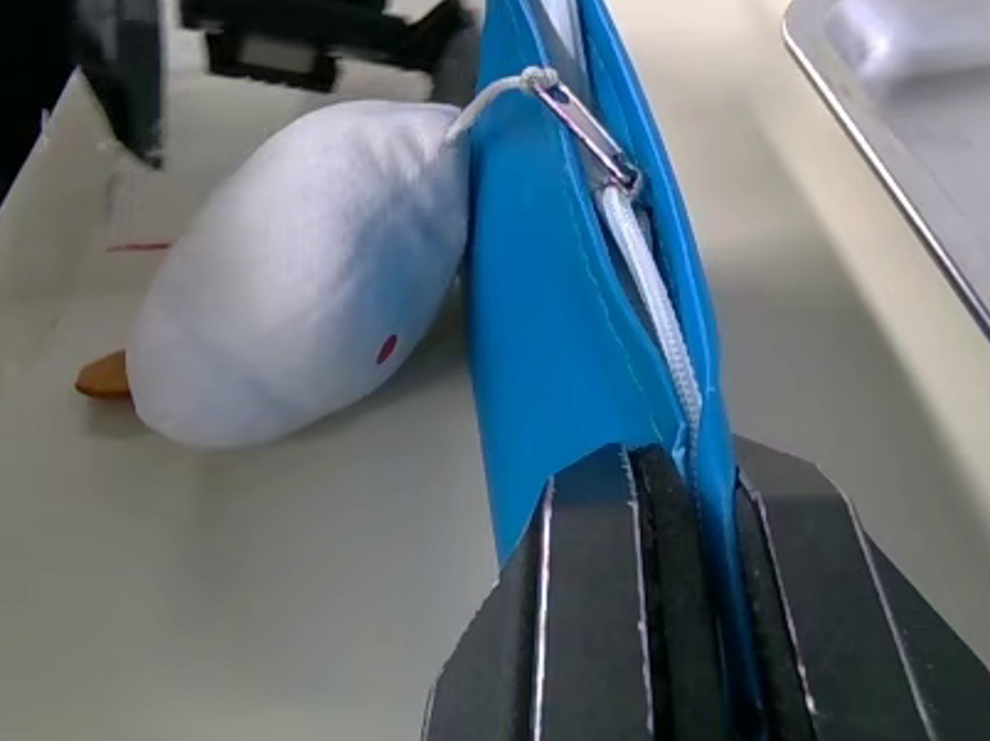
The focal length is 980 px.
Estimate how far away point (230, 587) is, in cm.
17.0
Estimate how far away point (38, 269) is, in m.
0.243
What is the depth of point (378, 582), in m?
0.169
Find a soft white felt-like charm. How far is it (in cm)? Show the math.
Position in the image: (301, 289)
Edge pixels: (183, 442), (439, 105)
Span in the image = sqrt((439 - 183)^2 + (442 - 105)^2) = 423 px
Physical span ≈ 8.0 cm
Depth = focal length * physical span / span in the image = 980 * 8.0 / 423 = 18.5 cm
